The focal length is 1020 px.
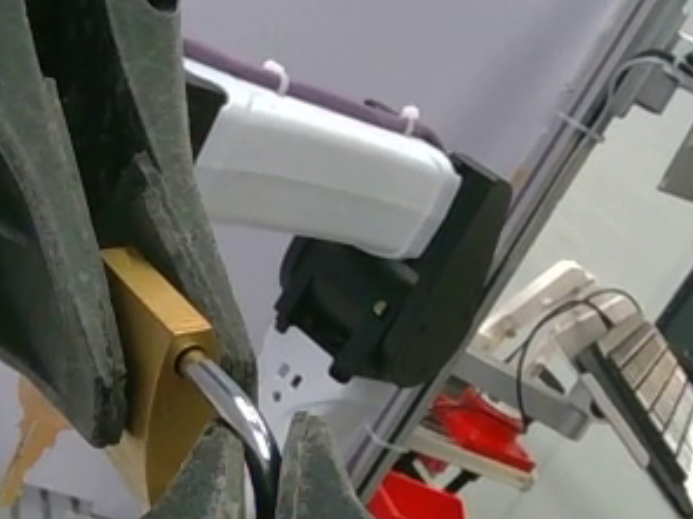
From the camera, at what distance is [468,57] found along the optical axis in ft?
2.803

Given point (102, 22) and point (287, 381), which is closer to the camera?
point (102, 22)

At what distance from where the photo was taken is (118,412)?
0.158m

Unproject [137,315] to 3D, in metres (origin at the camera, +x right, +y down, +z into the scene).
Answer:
(-0.033, 0.009, 0.158)

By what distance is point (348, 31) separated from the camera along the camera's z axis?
2.661ft

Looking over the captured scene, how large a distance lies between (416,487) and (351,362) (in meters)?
0.678

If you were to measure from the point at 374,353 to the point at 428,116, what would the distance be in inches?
15.07

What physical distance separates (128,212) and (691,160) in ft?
2.308

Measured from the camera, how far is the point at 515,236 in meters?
0.901

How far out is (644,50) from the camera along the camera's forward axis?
2.684 feet

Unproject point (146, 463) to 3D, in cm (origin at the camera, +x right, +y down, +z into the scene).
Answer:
(-3.1, 3.2, 15.7)

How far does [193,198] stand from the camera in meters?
0.178

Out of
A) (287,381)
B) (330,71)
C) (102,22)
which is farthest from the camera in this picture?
(330,71)

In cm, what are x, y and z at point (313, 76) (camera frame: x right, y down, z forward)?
(-2.7, -14.4, 81.5)

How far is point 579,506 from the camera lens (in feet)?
9.982

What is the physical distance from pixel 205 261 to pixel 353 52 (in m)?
0.670

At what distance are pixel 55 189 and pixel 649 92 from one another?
761 millimetres

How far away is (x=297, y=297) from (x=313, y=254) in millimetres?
24

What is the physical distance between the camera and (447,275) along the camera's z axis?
0.516m

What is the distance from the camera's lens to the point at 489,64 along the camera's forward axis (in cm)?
86.4

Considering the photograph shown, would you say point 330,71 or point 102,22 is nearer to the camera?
point 102,22

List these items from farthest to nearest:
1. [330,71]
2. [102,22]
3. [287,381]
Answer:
[330,71] → [287,381] → [102,22]
